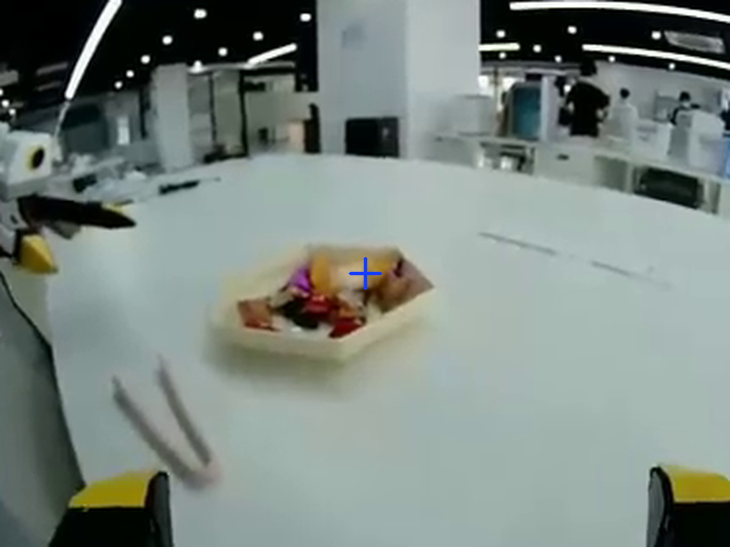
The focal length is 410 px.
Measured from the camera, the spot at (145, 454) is 23 centimeters away.
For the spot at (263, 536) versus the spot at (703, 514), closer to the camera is the spot at (703, 514).
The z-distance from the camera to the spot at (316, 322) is 36 centimeters.
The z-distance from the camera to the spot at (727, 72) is 388 centimeters.
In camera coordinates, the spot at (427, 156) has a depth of 316 centimeters.
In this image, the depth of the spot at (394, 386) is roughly 29 centimeters.
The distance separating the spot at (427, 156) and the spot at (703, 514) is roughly 328 centimeters.
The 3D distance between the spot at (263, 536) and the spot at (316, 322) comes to 21 centimeters.
